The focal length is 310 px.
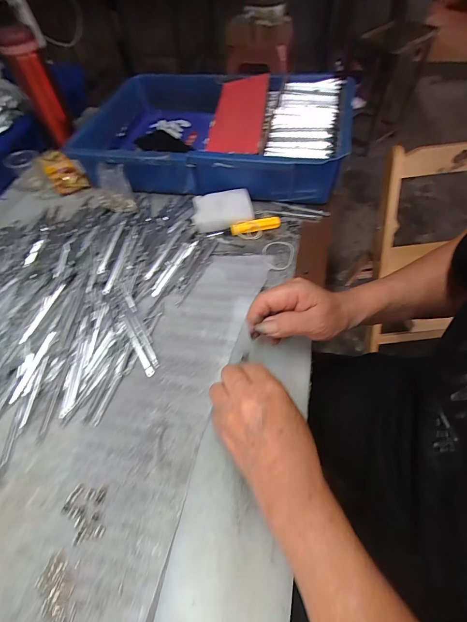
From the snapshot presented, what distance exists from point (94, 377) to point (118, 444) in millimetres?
76

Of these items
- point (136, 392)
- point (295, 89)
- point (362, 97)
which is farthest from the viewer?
point (362, 97)

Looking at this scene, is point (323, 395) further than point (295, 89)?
No

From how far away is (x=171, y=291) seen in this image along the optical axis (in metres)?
0.39

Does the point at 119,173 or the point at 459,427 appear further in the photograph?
the point at 119,173

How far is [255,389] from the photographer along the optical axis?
9.48 inches

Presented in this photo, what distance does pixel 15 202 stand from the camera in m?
0.52

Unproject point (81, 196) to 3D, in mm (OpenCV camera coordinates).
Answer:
(-256, -193, 521)

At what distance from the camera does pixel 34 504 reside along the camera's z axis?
0.27 m

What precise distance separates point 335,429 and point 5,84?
0.88 meters

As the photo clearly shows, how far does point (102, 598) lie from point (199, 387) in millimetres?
174

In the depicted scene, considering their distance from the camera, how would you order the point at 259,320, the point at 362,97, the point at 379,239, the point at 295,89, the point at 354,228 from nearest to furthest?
the point at 259,320 → the point at 295,89 → the point at 379,239 → the point at 354,228 → the point at 362,97

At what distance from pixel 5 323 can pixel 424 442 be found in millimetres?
417

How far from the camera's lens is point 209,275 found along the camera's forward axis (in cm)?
40.0

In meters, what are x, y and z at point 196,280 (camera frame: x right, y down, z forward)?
(-0.048, -0.039, 0.396)

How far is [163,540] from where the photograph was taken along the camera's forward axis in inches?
9.80

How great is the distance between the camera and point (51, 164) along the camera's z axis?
52.1cm

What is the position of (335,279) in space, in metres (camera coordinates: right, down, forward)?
(0.383, -0.117, 1.159)

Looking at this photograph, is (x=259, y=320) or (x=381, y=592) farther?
(x=259, y=320)

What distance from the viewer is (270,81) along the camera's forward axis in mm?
518

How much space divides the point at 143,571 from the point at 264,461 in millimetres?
132

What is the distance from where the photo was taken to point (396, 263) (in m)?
0.81

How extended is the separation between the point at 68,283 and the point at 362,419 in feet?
1.32
